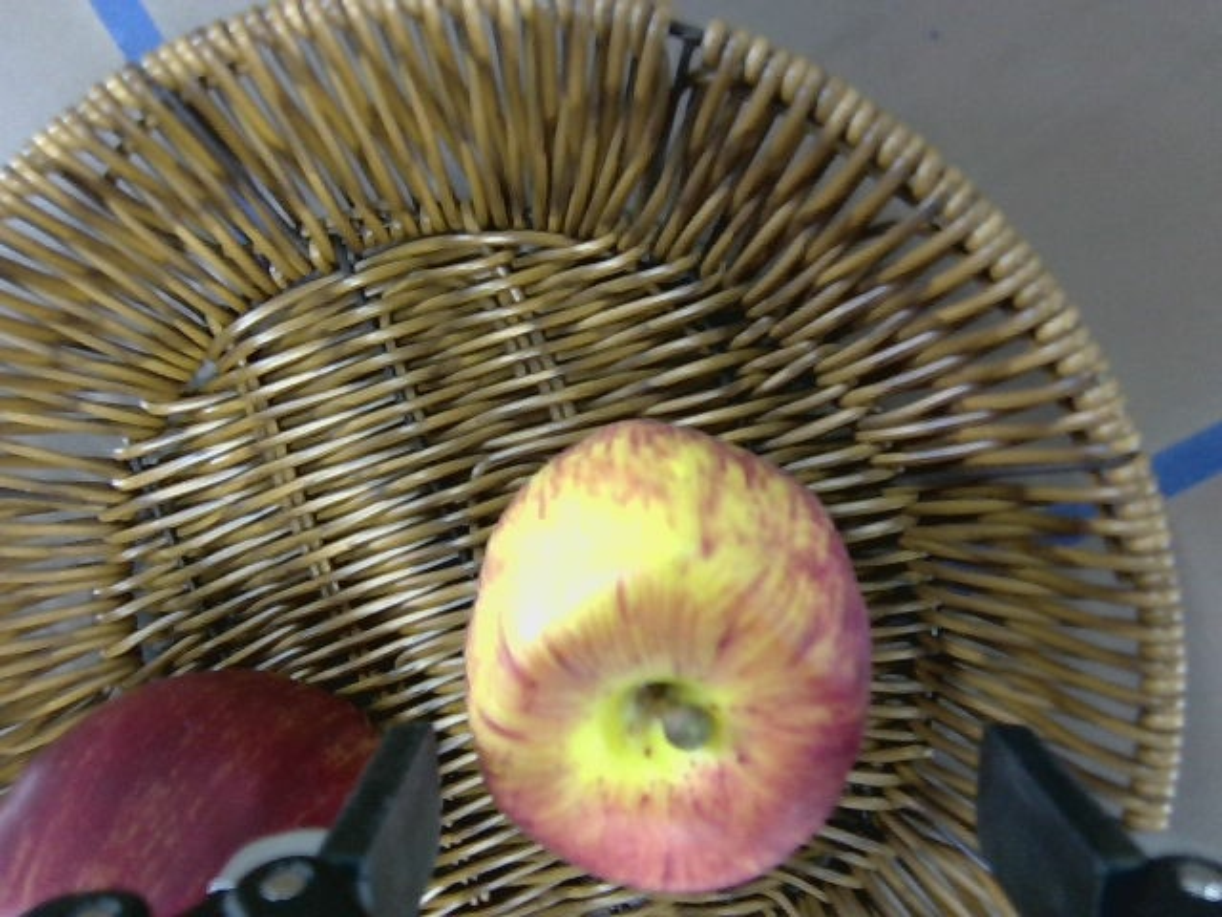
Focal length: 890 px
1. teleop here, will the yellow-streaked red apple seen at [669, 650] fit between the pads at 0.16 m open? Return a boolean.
true
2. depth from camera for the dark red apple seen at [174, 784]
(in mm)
around 158 mm
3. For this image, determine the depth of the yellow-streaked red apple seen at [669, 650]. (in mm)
around 141 mm
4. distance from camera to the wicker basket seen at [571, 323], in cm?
around 19.1 cm
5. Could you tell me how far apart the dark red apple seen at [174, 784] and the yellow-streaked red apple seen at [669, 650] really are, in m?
around 0.093 m
